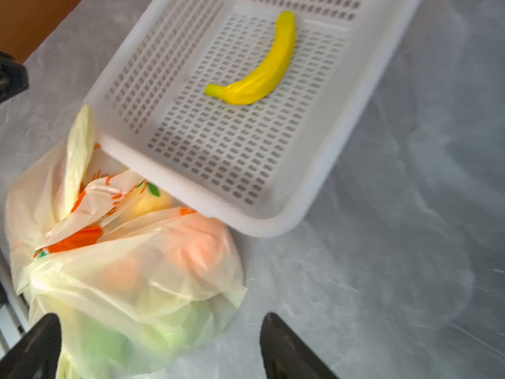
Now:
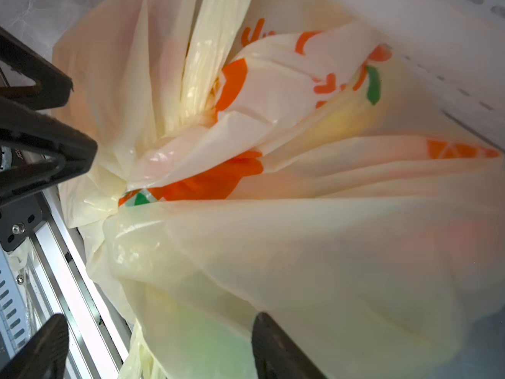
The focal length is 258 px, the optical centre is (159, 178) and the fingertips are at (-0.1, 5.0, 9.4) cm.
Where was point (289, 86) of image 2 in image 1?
[99, 198]
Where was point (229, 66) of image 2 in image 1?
[80, 192]
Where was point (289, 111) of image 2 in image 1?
[99, 208]
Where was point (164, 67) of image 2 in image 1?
[59, 195]
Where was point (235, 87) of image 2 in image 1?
[79, 201]
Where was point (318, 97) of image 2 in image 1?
[114, 200]
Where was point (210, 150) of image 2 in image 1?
[67, 228]
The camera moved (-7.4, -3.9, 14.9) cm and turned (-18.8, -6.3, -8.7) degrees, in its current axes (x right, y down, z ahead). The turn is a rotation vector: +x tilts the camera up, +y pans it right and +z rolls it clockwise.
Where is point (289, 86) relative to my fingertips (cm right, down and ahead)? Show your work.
Match in image 1: (99, 198)
Lens distortion: small
Corrected for the turn = (99, 198) rotated by (18.8, 6.3, 8.7) degrees = (131, 105)
Parallax in x = 131 − 289 = -158 px
Pixels from centre = 131 − 159 = -28 px
Depth = (focal length × move right − pixels from centre × move ahead) ÷ parallax = (258 × (-7.4) − (-28) × 14.9) ÷ (-158) = (-1909.2 − (-417.2)) ÷ (-158) = -1492 ÷ (-158) = 9.4 cm
Right of the camera ≈ 4.8 cm
Down from the camera ≈ -3.2 cm
From the fingertips = (right, down, depth) − fingertips = (4.8, -3.2, 9.4) − (-0.1, 5.0, 9.4) = (4.9, -8.2, 0.0) cm
Between the fingers? no
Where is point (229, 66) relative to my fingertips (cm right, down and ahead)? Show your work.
Match in image 1: (80, 192)
Lens distortion: small
Corrected for the turn = (80, 192) rotated by (18.8, 6.3, 8.7) degrees = (113, 96)
Parallax in x = 113 − 229 = -116 px
Pixels from centre = 113 − 159 = -46 px
Depth = (focal length × move right − pixels from centre × move ahead) ÷ parallax = (258 × (-7.4) − (-46) × 14.9) ÷ (-116) = (-1909.2 − (-685.4)) ÷ (-116) = -1223.8 ÷ (-116) = 10.5 cm
Right of the camera ≈ 2.9 cm
Down from the camera ≈ -4.3 cm
From the fingertips = (right, down, depth) − fingertips = (2.9, -4.3, 10.5) − (-0.1, 5.0, 9.4) = (3.0, -9.3, 1.1) cm
Between the fingers? no
